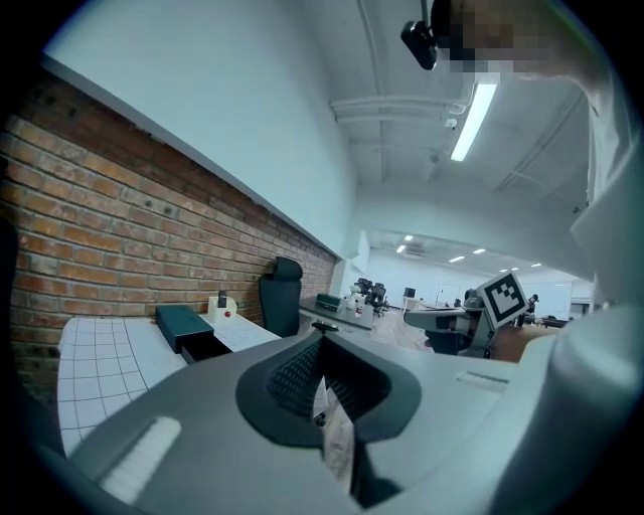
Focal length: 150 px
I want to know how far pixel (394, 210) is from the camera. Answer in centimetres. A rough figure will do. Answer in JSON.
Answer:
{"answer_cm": 261}
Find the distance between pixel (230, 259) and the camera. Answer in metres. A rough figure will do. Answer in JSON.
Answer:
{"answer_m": 0.78}
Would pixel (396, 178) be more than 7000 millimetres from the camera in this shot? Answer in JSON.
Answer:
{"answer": false}
